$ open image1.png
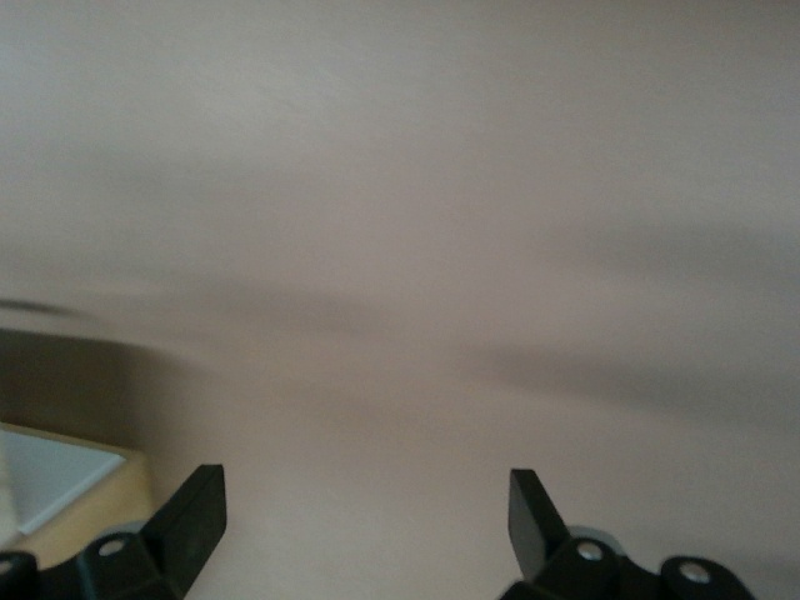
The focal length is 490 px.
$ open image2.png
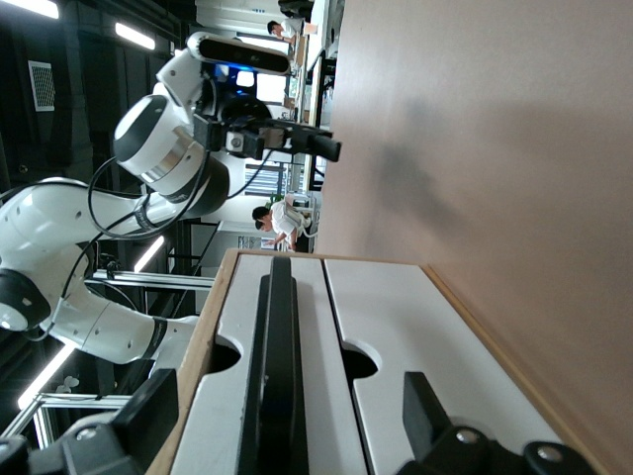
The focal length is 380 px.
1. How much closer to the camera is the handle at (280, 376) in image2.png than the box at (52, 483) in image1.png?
10.7 inches.
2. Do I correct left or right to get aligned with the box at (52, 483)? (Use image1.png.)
Left.
